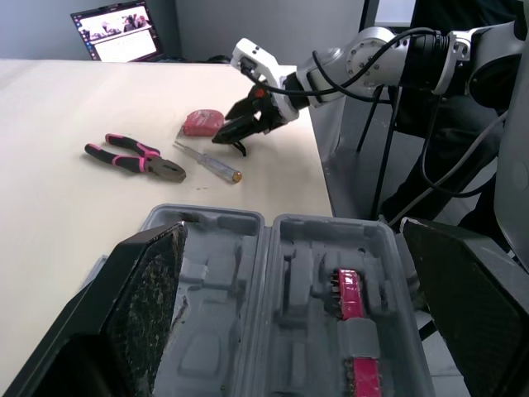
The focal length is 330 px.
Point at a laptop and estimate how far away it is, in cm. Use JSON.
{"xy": [115, 31], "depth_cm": 94.4}
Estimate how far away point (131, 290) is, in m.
0.064
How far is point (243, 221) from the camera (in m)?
0.322
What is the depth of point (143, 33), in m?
1.010
